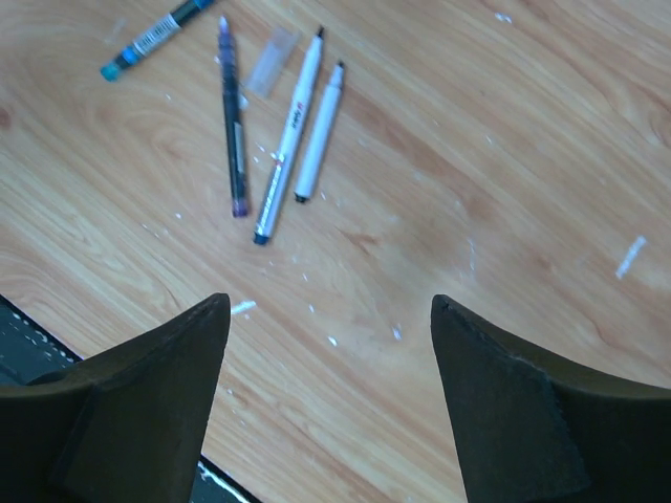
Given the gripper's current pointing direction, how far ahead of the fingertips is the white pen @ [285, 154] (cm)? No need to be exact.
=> 12 centimeters
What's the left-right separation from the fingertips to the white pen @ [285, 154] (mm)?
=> left by 22 millimeters
